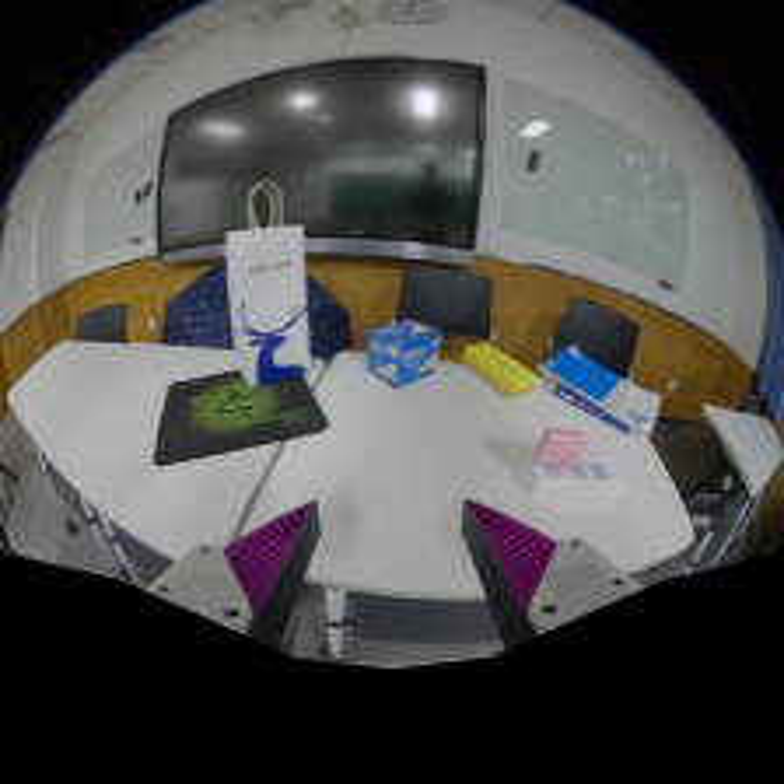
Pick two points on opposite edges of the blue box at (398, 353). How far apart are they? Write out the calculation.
Physical size ≈ 13.6 cm
Endpoints: (367, 358), (437, 348)
Size in pixels = √((437 - 367)² + (358 - 348)²) = 71 px
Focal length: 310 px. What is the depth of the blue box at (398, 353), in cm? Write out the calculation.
Depth = focal length · physical size / size in pixels = 310 · 13.6 / 71 = 59.4 cm
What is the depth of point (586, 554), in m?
0.09
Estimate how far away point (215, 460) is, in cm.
37.5
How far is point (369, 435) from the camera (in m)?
0.46
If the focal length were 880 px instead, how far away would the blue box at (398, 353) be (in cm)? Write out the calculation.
Depth = focal length · physical size / size in pixels = 880 · 13.6 / 71 = 168.6 cm
